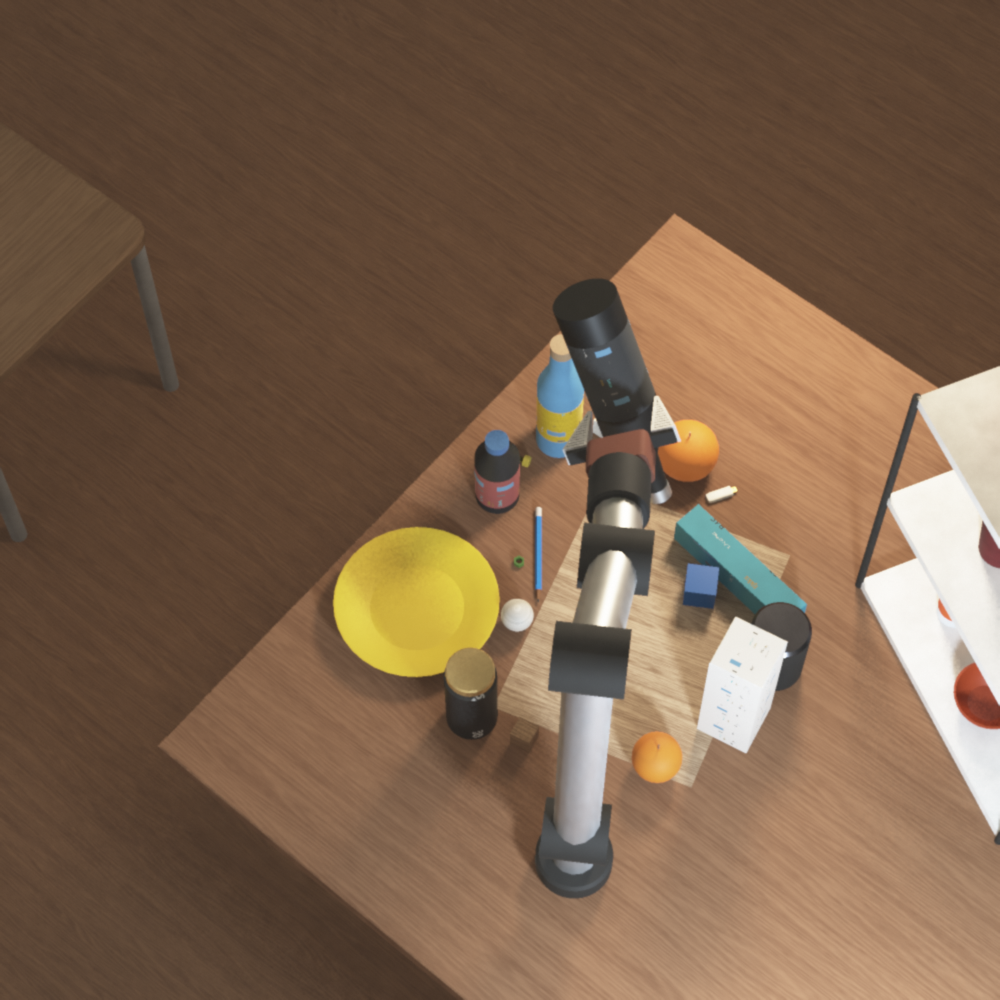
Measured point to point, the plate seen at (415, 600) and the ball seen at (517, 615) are 0.5 ft apart.
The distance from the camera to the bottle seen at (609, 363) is 8.3 ft.
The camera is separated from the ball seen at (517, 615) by 9.2 ft.
